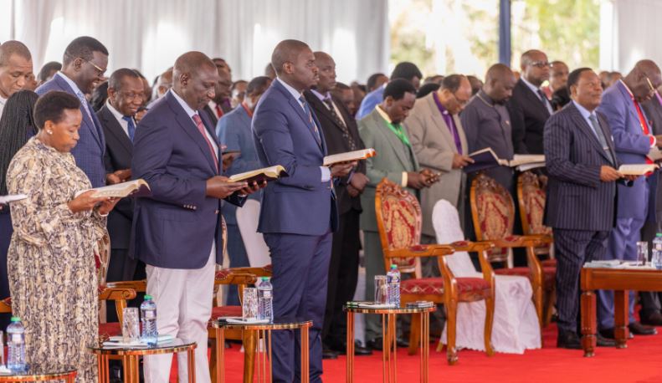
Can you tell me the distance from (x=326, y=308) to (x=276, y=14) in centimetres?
1017

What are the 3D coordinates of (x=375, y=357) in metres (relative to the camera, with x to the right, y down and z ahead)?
(0.29, 1.08, 12.07)

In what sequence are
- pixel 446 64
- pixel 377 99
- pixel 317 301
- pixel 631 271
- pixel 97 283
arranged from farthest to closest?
pixel 446 64, pixel 377 99, pixel 631 271, pixel 317 301, pixel 97 283

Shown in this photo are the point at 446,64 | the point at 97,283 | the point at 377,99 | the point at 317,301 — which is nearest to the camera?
the point at 97,283

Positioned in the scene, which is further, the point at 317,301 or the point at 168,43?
the point at 168,43

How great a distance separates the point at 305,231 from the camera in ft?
31.2

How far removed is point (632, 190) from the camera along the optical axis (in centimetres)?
1350

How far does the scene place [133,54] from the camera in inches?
709

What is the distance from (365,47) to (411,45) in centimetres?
170

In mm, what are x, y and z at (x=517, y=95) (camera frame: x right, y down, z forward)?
(1533, -787, 15198)

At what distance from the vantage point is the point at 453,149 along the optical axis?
1355 cm

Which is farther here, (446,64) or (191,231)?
(446,64)

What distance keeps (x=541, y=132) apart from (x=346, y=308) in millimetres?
6122

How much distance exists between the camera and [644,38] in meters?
30.3

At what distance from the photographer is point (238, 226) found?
11.7 metres

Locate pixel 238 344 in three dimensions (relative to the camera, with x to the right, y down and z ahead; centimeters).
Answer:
(-64, 106, 1283)

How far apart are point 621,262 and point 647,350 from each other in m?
0.65

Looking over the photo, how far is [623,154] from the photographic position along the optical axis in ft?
44.8

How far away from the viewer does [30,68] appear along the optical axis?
8.98 m

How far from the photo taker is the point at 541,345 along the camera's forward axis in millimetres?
13006

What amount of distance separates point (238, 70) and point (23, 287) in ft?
43.2

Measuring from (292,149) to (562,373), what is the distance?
2601mm

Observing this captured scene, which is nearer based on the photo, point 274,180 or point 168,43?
point 274,180
